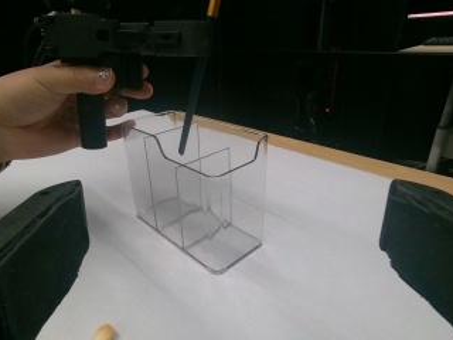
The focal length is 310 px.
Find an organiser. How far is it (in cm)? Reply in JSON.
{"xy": [203, 191], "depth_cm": 21.7}
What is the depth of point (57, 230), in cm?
7.4
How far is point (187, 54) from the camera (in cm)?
22.4
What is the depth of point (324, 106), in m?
2.08
